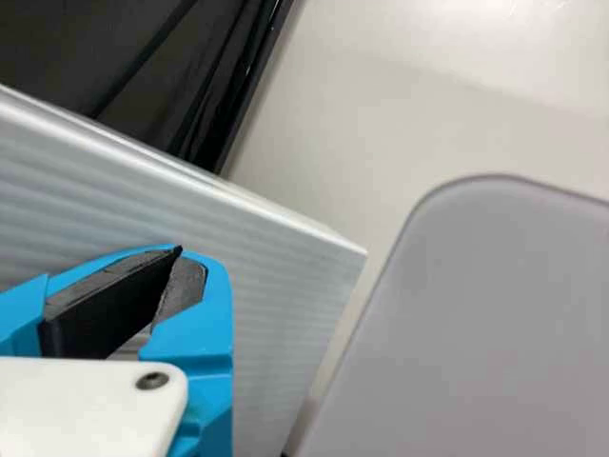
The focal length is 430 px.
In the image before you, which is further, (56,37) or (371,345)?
(56,37)

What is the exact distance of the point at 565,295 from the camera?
19.8 cm

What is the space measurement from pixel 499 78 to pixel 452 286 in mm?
479

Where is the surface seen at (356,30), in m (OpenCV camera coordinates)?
(0.081, -0.307, 0.672)

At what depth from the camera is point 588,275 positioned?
196 mm

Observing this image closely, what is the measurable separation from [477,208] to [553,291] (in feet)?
0.167

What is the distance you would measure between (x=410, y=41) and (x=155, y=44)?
0.387 metres

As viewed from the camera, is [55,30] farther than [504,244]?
Yes

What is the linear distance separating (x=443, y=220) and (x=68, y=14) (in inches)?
22.46

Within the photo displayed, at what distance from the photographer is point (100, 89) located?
0.612m

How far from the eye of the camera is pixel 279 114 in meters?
0.700

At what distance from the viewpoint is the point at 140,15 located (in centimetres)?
63.1

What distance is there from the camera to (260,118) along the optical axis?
0.711 meters

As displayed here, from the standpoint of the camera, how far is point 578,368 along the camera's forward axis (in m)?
0.194

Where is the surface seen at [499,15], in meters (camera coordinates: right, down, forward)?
(0.272, -0.296, 0.601)

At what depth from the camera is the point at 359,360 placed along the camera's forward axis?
0.738 ft

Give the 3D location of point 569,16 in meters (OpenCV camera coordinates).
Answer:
(0.353, -0.281, 0.570)

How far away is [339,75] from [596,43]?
34.4 cm

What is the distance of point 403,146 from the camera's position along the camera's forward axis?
0.612 meters

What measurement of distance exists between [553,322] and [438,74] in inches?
19.68

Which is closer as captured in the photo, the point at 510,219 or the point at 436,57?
the point at 510,219
